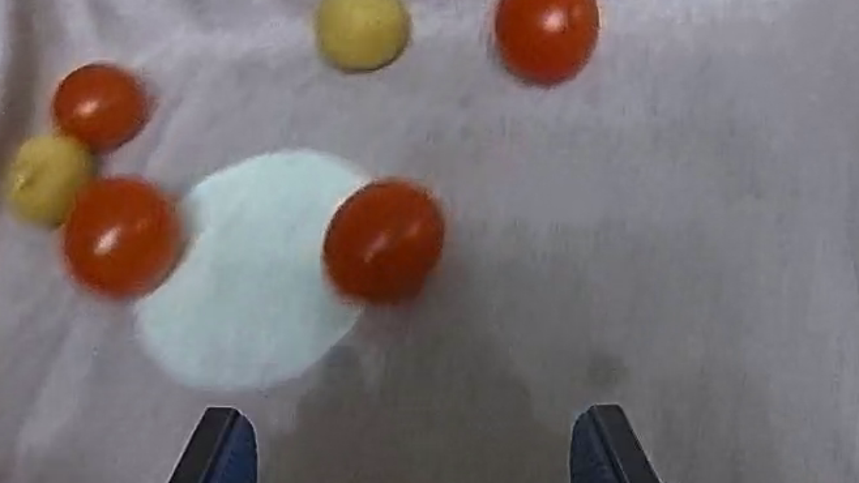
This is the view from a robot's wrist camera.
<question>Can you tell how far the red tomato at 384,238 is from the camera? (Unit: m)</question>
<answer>0.174 m.</answer>
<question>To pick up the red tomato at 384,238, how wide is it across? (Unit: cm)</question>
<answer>2.6 cm.</answer>
